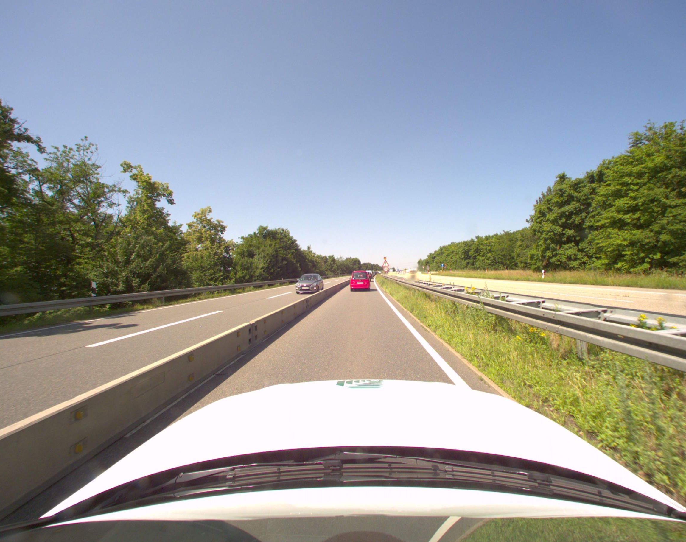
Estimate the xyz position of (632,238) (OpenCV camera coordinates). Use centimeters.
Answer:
(1945, -218, 1856)

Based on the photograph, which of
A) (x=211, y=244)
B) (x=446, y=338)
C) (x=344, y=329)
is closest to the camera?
(x=446, y=338)

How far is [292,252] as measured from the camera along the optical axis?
56097mm

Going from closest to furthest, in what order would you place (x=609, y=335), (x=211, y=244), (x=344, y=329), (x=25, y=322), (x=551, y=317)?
(x=609, y=335) < (x=25, y=322) < (x=551, y=317) < (x=344, y=329) < (x=211, y=244)

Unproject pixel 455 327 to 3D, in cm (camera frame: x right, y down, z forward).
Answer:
(247, 123, 625)

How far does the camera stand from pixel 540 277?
23.4 m

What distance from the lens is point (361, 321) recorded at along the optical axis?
895cm

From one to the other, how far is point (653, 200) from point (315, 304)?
27.1 metres

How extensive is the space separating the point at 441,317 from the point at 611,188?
23855 mm

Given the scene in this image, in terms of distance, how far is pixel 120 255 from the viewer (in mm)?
18174

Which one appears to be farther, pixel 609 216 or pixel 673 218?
pixel 609 216

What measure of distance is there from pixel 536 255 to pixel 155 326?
119 ft

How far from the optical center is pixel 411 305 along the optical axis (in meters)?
10.4

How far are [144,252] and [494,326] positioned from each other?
65.5 ft

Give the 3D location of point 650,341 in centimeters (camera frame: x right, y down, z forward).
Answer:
(280, 63, 251)

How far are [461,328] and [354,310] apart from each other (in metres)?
6.15

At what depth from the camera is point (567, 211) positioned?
93.6 ft

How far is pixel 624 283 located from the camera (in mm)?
15609

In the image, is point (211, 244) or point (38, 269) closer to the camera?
point (38, 269)

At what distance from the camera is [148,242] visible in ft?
65.3

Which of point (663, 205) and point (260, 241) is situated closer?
point (663, 205)

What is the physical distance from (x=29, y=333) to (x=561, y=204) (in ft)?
125

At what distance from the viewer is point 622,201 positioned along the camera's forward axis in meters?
20.8
